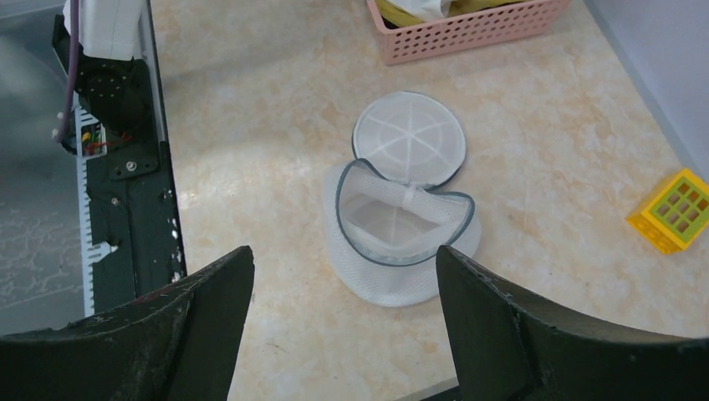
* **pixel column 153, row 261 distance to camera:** 48 cm
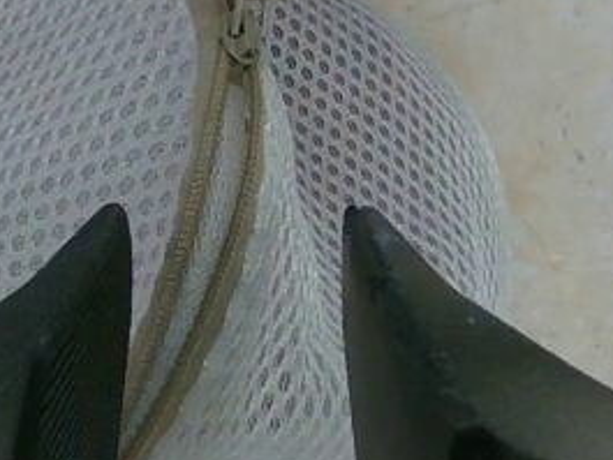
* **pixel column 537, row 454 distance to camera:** 7 cm
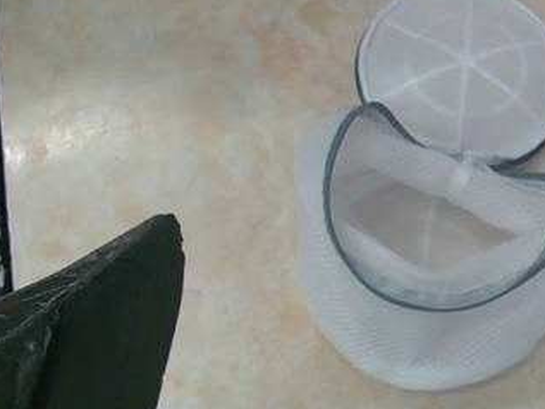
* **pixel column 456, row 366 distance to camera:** 46 cm
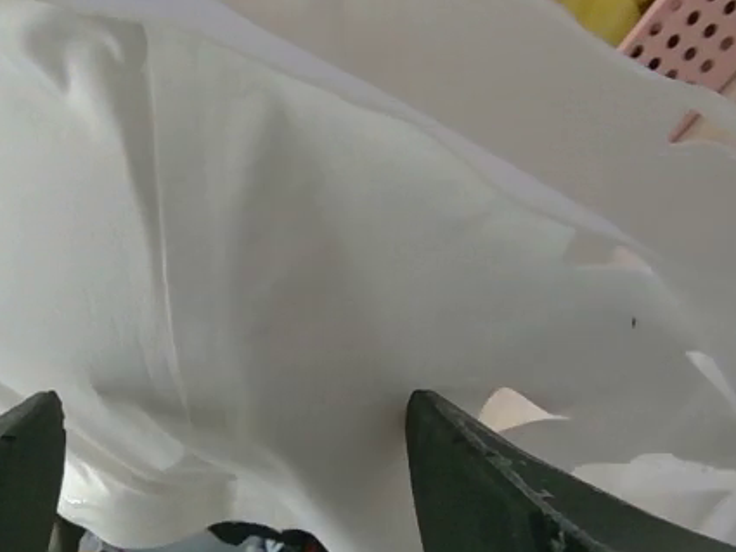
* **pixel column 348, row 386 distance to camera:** 15 cm
